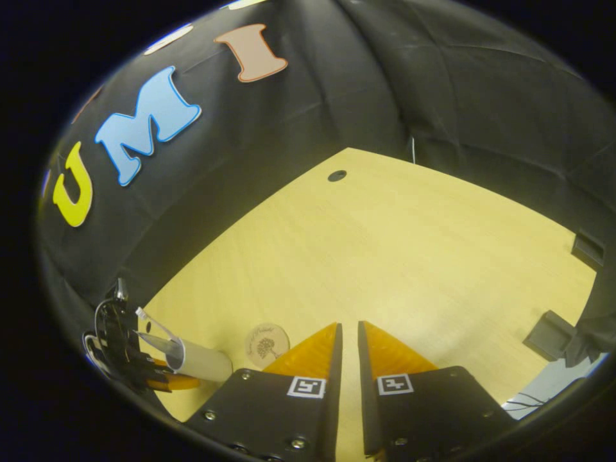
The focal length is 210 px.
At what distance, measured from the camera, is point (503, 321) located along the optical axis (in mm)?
141

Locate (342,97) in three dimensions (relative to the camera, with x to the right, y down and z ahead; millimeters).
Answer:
(84, -489, 530)

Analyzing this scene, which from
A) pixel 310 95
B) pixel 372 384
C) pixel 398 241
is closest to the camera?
pixel 372 384

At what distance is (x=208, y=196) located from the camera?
22.56 inches

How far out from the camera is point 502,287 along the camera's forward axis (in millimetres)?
169

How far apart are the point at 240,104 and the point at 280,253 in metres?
0.47

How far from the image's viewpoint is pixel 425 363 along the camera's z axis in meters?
0.07

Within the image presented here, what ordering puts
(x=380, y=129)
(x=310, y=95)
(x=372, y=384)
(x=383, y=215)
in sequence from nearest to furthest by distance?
(x=372, y=384)
(x=383, y=215)
(x=310, y=95)
(x=380, y=129)

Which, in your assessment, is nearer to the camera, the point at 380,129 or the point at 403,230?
the point at 403,230

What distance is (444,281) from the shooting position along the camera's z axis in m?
0.23

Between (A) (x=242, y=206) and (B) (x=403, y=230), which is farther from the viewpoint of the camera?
(A) (x=242, y=206)

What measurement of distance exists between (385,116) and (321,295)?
694 millimetres

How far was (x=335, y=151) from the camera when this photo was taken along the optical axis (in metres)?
0.67

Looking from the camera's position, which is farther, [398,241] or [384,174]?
[384,174]

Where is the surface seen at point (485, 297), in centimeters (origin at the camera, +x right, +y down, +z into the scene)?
(22.0, 9.7, 17.7)

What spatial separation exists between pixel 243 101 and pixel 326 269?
543 millimetres

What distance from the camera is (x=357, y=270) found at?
317 millimetres

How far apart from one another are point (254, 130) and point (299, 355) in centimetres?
60.6

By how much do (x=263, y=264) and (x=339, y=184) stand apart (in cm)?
29.0

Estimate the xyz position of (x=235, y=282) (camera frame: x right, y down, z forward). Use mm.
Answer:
(-169, 127, 438)

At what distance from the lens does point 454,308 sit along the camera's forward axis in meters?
0.20

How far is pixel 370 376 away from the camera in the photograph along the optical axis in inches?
2.80

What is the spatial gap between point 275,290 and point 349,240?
0.17 m
